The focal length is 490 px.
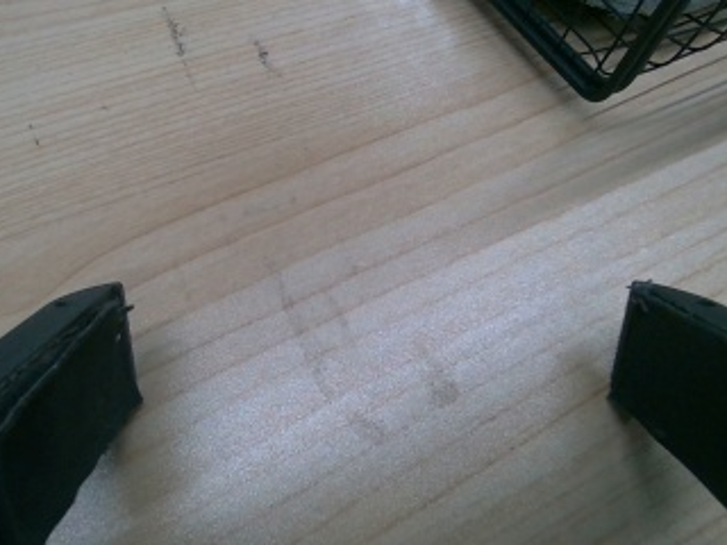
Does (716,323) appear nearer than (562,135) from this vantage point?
Yes

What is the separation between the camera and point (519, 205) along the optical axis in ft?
0.394

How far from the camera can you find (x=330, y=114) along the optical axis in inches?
5.08

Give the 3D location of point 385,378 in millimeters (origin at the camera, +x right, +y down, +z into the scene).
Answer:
(4, 21, 99)

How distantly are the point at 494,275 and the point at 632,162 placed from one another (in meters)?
0.050

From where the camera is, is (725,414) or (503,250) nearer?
(725,414)

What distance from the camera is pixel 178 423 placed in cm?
9.2

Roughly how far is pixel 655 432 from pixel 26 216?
0.446ft

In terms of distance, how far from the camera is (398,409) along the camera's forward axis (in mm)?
96

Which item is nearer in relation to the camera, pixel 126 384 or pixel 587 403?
pixel 126 384

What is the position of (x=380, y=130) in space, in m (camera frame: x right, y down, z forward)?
(0.004, -0.036, 0.128)

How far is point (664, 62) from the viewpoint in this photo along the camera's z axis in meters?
0.144

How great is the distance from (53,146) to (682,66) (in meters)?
0.172

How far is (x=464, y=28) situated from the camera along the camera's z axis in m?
0.147

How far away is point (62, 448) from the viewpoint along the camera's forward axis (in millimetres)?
63

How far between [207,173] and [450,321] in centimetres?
6.7

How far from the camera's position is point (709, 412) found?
0.074 metres

